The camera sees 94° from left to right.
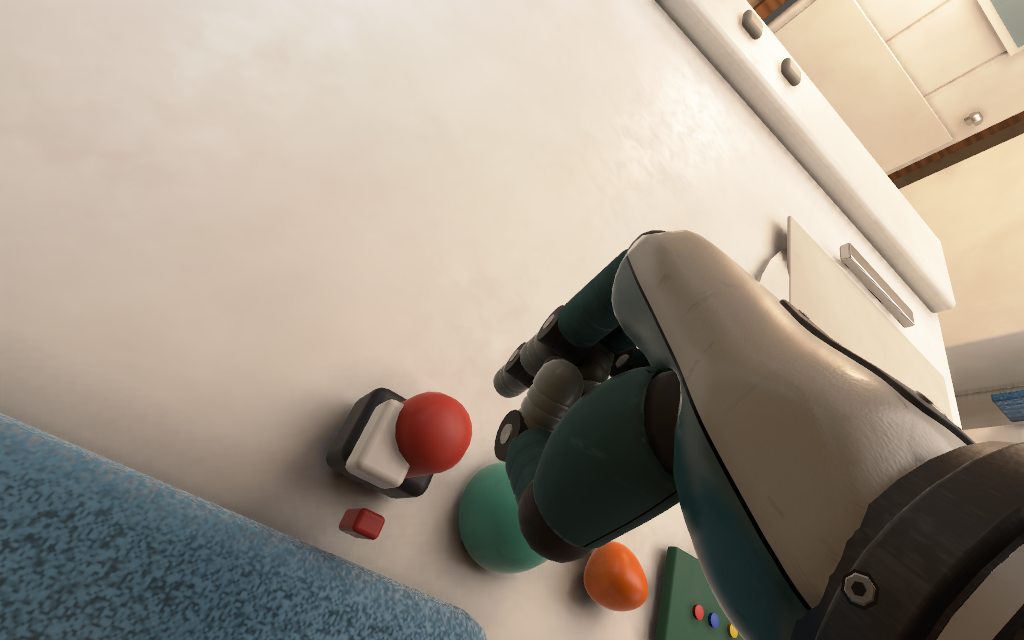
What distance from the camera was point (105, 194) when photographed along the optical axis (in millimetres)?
299

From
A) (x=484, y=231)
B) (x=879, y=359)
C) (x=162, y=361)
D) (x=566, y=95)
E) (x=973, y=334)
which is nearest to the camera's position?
(x=162, y=361)

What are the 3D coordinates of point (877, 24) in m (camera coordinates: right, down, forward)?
(1.649, -1.333, 2.169)

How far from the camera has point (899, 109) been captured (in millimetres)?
2391

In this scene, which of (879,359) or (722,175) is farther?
(879,359)

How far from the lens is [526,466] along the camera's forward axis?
13.6 centimetres

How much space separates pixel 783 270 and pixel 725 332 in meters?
0.774

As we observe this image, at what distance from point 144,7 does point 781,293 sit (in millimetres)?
788

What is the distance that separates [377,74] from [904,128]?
3.013 metres

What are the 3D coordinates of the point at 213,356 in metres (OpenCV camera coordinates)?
(-0.189, 0.023, 0.304)

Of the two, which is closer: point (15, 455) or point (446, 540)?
point (15, 455)

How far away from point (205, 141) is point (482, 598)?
38.5cm

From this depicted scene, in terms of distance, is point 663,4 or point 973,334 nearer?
point 663,4

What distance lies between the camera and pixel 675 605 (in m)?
0.426

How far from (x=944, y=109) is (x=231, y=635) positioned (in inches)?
129.90

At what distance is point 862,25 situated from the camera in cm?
217.7

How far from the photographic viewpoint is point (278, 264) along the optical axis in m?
0.344

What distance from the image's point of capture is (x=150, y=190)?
31.4cm

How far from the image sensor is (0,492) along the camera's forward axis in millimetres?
194

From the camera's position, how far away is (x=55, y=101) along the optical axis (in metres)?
0.300

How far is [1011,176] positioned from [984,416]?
111.3 centimetres

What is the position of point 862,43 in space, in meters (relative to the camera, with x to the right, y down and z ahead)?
(1.625, -1.282, 2.229)

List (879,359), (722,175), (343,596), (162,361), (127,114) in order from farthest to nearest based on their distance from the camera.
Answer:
(879,359), (722,175), (127,114), (162,361), (343,596)
